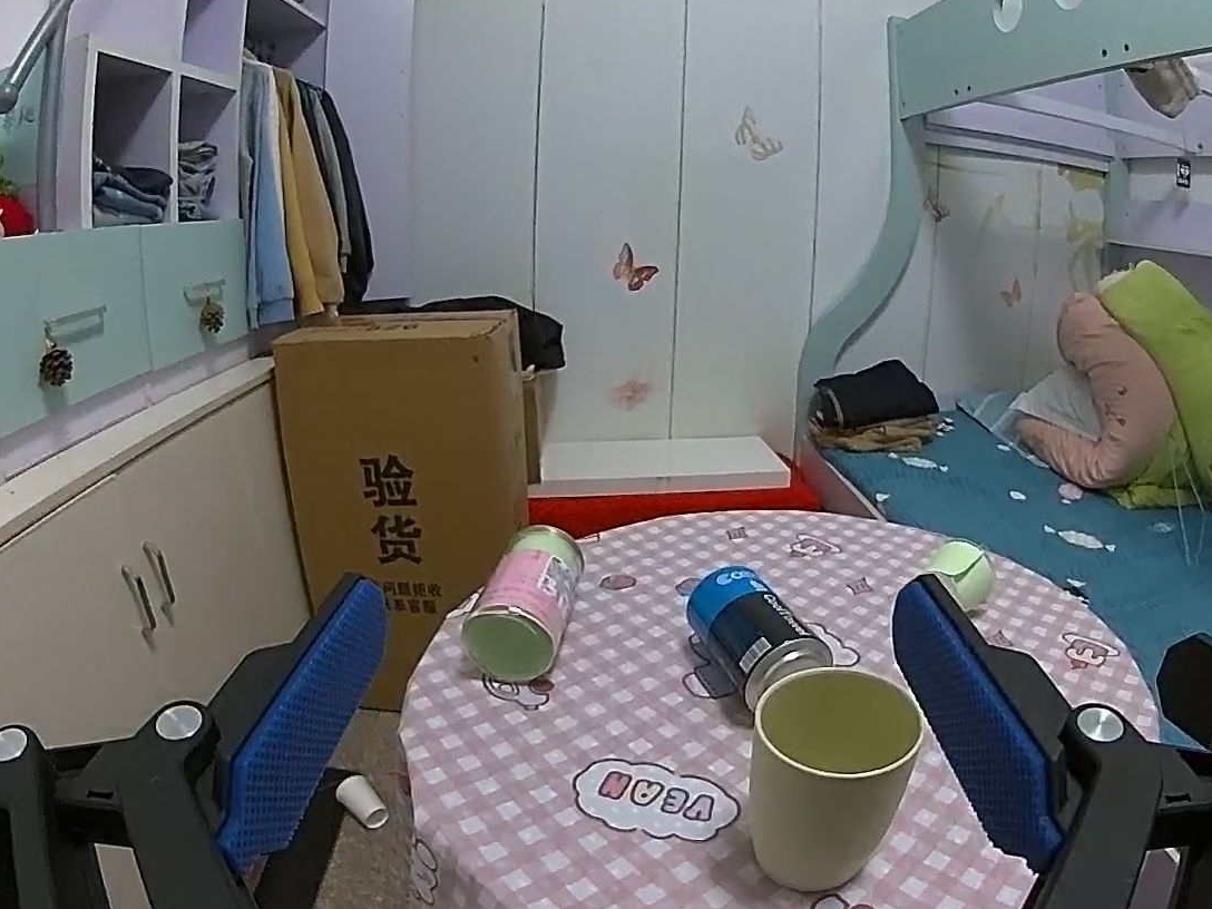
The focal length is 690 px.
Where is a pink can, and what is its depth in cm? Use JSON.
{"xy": [517, 622], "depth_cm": 44.5}
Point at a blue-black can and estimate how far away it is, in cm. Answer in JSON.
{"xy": [746, 627], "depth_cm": 43.3}
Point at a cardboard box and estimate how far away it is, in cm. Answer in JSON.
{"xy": [400, 411], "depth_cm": 118.5}
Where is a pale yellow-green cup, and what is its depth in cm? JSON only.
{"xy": [839, 738], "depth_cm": 30.7}
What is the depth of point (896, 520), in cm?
138.9
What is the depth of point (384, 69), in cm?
161.2
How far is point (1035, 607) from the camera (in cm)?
52.0
